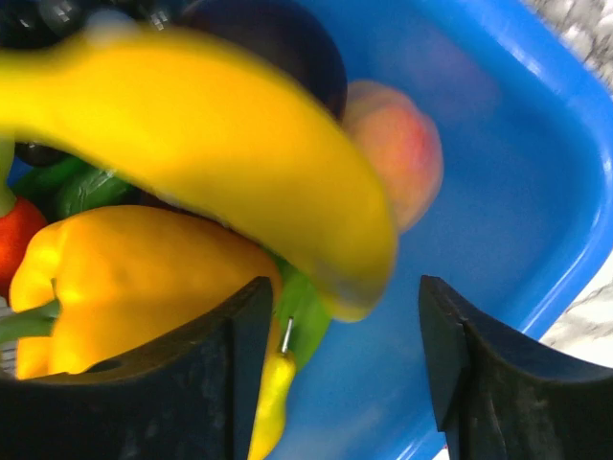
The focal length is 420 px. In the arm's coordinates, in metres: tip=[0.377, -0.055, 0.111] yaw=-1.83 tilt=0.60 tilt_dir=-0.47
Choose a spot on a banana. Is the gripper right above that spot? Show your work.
Banana: at (167, 105)
Spot straight below the gripper: (347, 283)
Offset right in the picture ≈ -0.045 m
Offset up in the picture ≈ 0.061 m
Picture right, in the arm's axes = (cos(yaw), sin(yaw)) = (cos(-1.83), sin(-1.83)) = (-0.256, -0.967)
Picture up, in the arm's axes = (-sin(yaw), cos(yaw)) = (0.967, -0.256)
Move = offset right × picture right + offset up × picture up = -0.045 × (-0.256, -0.967) + 0.061 × (0.967, -0.256) = (0.071, 0.028) m
Goal = tip + move = (0.377, -0.055) + (0.071, 0.028) = (0.448, -0.027) m
Distance to move = √(0.071² + 0.028²) = 0.076 m
Lined up (within 0.02 m)? 0.076 ≥ 0.02, so no
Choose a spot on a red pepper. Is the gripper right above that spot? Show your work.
Red pepper: at (0, 220)
Spot straight below the gripper: (347, 283)
Offset right in the picture ≈ -0.119 m
Offset up in the picture ≈ 0.024 m
Picture right, in the arm's axes = (cos(yaw), sin(yaw)) = (cos(-1.83), sin(-1.83)) = (-0.256, -0.967)
Picture up, in the arm's axes = (-sin(yaw), cos(yaw)) = (0.967, -0.256)
Move = offset right × picture right + offset up × picture up = -0.119 × (-0.256, -0.967) + 0.024 × (0.967, -0.256) = (0.054, 0.109) m
Goal = tip + move = (0.377, -0.055) + (0.054, 0.109) = (0.431, 0.054) m
Distance to move = √(0.054² + 0.109²) = 0.122 m
Lined up (within 0.02 m)? 0.122 ≥ 0.02, so no
